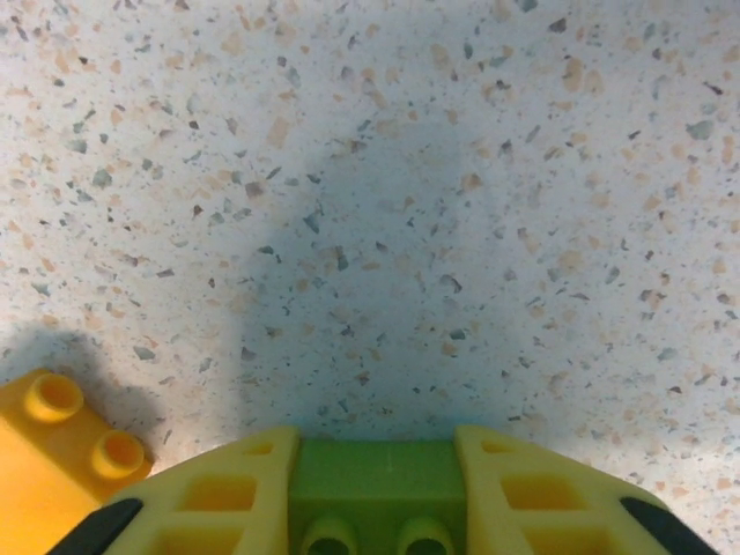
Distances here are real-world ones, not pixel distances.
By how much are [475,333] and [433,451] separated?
0.02 meters

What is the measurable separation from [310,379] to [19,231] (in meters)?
0.06

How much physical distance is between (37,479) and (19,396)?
15mm

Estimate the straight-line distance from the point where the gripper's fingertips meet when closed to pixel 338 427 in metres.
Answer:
0.01

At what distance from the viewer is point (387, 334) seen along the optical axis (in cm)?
9.0

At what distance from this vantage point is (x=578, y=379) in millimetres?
92

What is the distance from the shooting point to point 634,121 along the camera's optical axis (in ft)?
0.27

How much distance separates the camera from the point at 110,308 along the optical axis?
90 millimetres

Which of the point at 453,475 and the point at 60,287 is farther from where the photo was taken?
the point at 60,287

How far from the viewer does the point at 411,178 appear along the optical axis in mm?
84

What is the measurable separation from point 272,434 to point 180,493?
0.071ft

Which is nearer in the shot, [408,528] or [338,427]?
[408,528]

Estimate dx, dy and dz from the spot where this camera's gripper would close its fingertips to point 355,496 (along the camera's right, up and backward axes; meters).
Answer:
(-0.004, -0.001, 0.018)

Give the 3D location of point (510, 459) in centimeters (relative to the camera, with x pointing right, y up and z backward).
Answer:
(2.3, -2.9, -7.4)

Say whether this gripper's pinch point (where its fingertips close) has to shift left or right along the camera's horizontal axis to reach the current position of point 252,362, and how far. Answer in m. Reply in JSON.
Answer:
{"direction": "left", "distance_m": 0.026}

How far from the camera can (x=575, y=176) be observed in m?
0.08

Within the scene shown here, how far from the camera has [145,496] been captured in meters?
0.06

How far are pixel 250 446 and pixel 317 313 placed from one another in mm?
27

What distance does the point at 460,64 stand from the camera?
81 millimetres

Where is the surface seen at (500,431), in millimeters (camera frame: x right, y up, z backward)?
(27, -31, -94)

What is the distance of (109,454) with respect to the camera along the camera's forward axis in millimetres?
88

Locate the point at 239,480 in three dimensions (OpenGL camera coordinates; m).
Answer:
(-0.021, -0.031, -0.071)

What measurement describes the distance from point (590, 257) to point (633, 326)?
0.056ft
